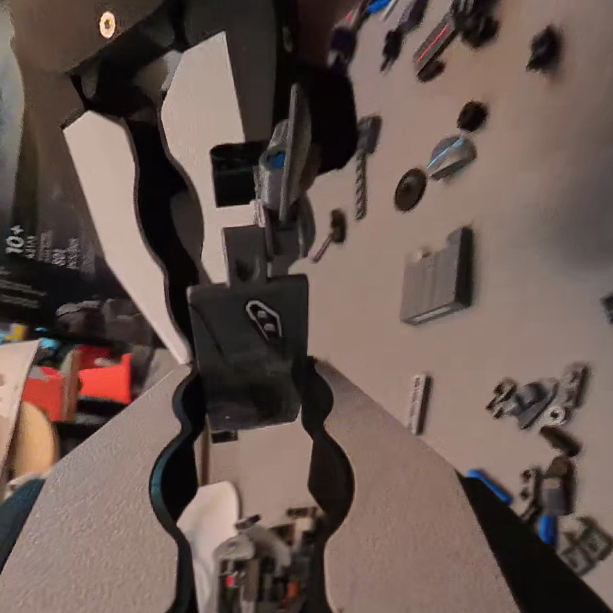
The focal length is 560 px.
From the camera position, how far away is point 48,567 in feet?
0.224

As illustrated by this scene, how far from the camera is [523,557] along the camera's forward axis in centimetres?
7.7

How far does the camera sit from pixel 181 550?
7.3cm

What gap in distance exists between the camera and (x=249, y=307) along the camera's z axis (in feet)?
0.377

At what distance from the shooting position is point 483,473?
25.5 centimetres

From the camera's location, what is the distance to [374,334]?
35.0 cm
